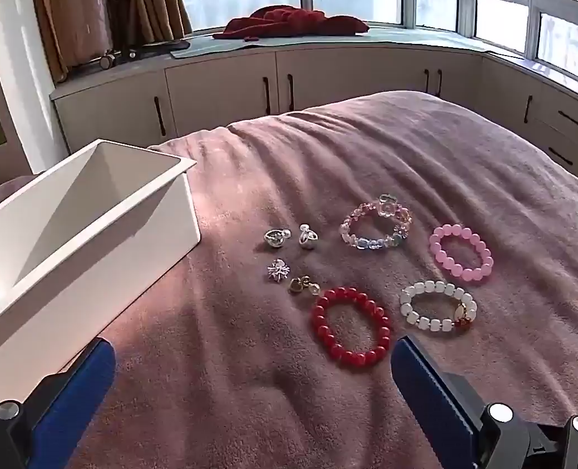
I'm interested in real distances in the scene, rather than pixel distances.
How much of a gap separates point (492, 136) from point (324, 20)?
0.972 metres

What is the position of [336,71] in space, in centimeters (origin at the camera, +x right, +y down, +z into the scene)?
(17.9, -56.7, 109.6)

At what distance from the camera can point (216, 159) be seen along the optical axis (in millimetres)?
487

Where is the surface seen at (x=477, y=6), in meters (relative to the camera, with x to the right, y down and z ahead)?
(1.333, -1.538, 1.683)

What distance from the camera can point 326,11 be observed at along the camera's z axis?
1544mm

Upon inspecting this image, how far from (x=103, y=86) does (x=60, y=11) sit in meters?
0.356

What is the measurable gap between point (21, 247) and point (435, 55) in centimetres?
149.9

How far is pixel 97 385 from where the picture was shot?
86 millimetres

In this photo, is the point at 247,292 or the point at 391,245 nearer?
the point at 247,292

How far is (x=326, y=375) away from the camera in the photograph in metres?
0.233

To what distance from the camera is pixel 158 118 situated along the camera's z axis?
96.2 cm

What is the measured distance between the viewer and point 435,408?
0.080m

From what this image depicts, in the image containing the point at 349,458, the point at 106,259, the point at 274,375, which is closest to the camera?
the point at 349,458

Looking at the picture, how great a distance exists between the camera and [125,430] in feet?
0.639

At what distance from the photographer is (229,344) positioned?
255 mm

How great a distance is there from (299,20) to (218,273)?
3.866 ft

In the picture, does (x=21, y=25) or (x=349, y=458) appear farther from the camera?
(x=21, y=25)

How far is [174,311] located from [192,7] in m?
1.555

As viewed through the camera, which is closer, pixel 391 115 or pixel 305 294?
pixel 305 294

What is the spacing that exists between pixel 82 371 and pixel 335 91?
121.4 centimetres

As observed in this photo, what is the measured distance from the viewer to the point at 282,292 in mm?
298

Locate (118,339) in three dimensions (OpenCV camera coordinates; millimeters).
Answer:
(-145, 91, 259)

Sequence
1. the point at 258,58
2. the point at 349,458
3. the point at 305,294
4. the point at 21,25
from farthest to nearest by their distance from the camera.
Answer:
1. the point at 258,58
2. the point at 21,25
3. the point at 305,294
4. the point at 349,458
